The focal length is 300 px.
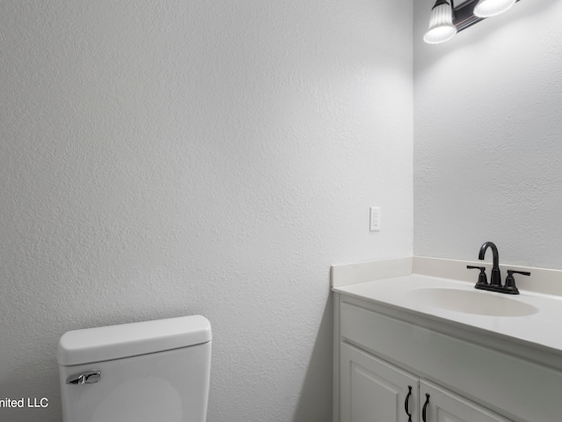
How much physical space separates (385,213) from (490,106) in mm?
675

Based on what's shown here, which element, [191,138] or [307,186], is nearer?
[191,138]

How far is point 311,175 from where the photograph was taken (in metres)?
1.32

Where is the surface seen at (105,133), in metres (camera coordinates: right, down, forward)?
(-0.55, -0.24, 0.92)

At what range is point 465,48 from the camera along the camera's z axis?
1.49 metres

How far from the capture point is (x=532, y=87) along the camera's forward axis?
1261 mm

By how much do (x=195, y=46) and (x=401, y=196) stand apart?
1.23 metres

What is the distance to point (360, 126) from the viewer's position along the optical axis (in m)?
1.48

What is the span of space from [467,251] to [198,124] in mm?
1369

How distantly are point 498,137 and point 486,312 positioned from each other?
771 mm

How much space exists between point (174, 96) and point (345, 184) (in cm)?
82

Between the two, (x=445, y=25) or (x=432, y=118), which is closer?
(x=445, y=25)

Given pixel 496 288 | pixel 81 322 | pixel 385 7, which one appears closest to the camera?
pixel 81 322

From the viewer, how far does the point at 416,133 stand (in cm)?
169

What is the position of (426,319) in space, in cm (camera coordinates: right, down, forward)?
(49, 36, 101)

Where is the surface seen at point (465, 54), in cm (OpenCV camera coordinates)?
(91, -77, 149)

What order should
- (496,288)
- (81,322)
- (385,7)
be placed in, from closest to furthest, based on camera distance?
(81,322)
(496,288)
(385,7)

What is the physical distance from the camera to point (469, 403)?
2.93 feet

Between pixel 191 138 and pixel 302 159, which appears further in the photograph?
pixel 302 159

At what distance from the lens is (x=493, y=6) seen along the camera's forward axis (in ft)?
4.08

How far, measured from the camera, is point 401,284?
4.68 feet

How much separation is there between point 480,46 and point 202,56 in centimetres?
130

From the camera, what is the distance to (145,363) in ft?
2.67
